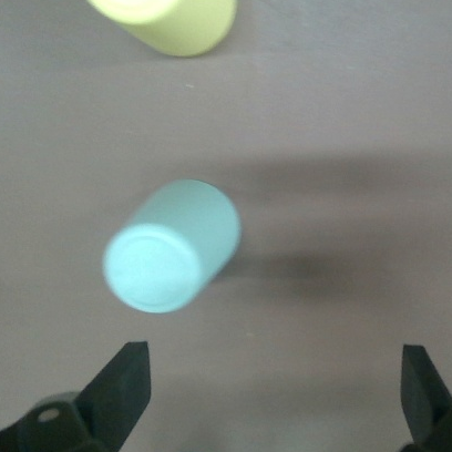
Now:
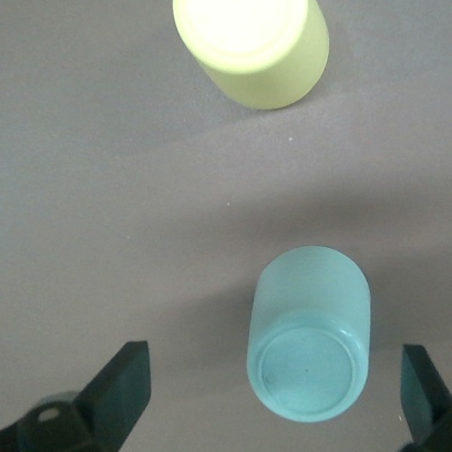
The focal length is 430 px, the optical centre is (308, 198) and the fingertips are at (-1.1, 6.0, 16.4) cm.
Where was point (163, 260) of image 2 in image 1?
[69, 170]
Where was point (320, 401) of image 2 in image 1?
[158, 297]
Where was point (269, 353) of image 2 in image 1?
[122, 252]
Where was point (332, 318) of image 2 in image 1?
[185, 239]
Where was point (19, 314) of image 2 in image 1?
out of view
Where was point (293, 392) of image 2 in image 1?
[137, 286]
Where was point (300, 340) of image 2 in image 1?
[151, 248]
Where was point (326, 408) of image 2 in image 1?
[162, 303]
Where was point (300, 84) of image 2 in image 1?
[198, 40]
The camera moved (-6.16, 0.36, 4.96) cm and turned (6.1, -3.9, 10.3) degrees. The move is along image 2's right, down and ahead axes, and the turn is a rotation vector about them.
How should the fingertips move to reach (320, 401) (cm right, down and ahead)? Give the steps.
Match in image 1: (158, 297)
Lens distortion: small
With the camera's turn undone = (158, 297) rotated by (-6.1, 3.9, -10.3) degrees = (210, 367)
Disparity in x = 210 - 320 = -110 px
Pixels from centre = 210 - 308 = -98 px
Depth = (focal length * move right - pixels from centre * move ahead) / disparity = (430 * (-6.16) - (-98) * 4.96) / (-110) = (-2648.8 - (-486.08)) / (-110) = -2162.72 / (-110) = 19.7 cm
Right of the camera = (x - centre x) * depth / focal length = (320 - 308) * 19.7 / 430 = 0.5 cm
Down from the camera = (y - centre y) * depth / focal length = (401 - 198) * 19.7 / 430 = 9.3 cm
Offset = (right, down, depth) - fingertips = (0.5, 9.3, 19.7) - (-1.1, 6.0, 16.4) = (1.6, 3.3, 3.3) cm
Between the fingers? no
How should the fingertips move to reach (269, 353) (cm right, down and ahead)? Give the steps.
Match in image 1: (122, 252)
Lens distortion: small
With the camera's turn undone = (122, 252) rotated by (-6.1, 3.9, -10.3) degrees = (168, 327)
Disparity in x = 168 - 269 = -101 px
Pixels from centre = 168 - 308 = -140 px
Depth = (focal length * move right - pixels from centre * move ahead) / disparity = (430 * (-6.16) - (-140) * 4.96) / (-101) = (-2648.8 - (-694.4)) / (-101) = -1954.4 / (-101) = 19.4 cm
Right of the camera = (x - centre x) * depth / focal length = (269 - 308) * 19.4 / 430 = -1.8 cm
Down from the camera = (y - centre y) * depth / focal length = (353 - 198) * 19.4 / 430 = 7.0 cm
Offset = (right, down, depth) - fingertips = (-1.8, 7.0, 19.4) - (-1.1, 6.0, 16.4) = (-0.7, 1.0, 3.0) cm
Between the fingers? no
